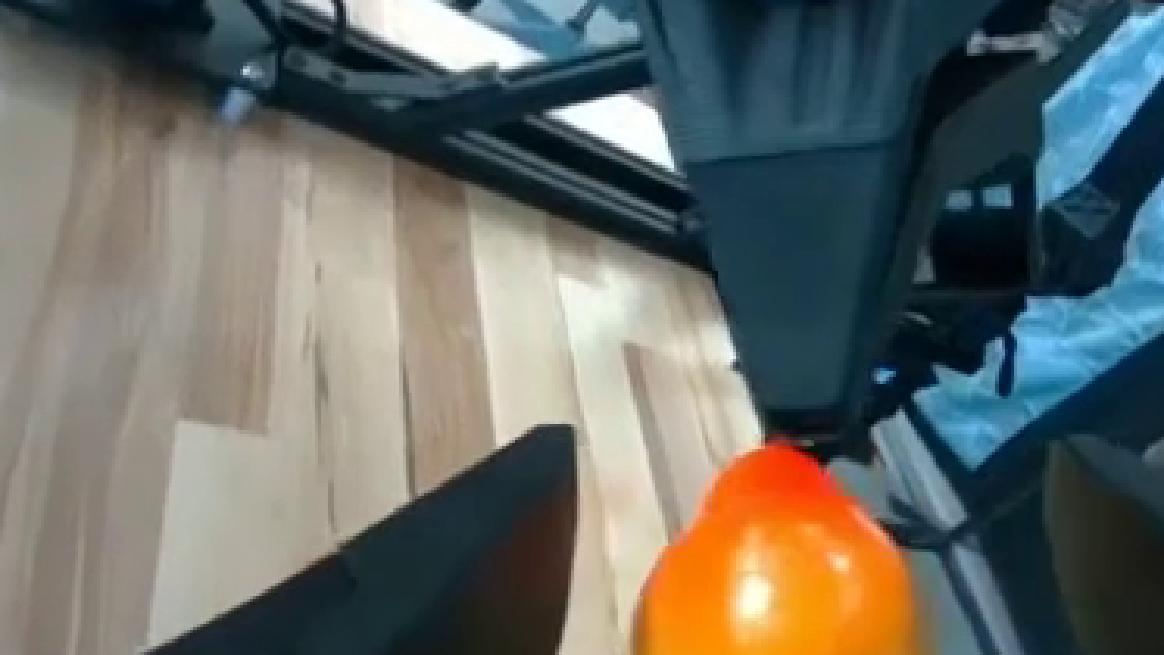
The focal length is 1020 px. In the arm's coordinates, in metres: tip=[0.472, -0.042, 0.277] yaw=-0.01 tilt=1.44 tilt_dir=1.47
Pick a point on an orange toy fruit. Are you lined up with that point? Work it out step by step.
Orange toy fruit: at (781, 637)
Spot straight below the gripper: (799, 513)
Error right in the image ≈ 0.002 m
Error up in the image ≈ -0.012 m
Image right, in the arm's axes = (cos(yaw), sin(yaw)) = (cos(-0.01), sin(-0.01)) = (1.000, -0.010)
Image up, in the arm's axes = (-sin(yaw), cos(yaw)) = (0.010, 1.000)
Move = error right * image right + error up * image up = 0.002 * (1.000, -0.010) + (-0.012) * (0.010, 1.000) = (0.002, -0.012) m
Target = tip + move = (0.472, -0.042) + (0.002, -0.012) = (0.474, -0.054) m
Length of the move = sqrt(0.002^2 + (-0.012)^2) = 0.012 m
Lined up (within 0.02 m)? 0.012 < 0.02, so yes
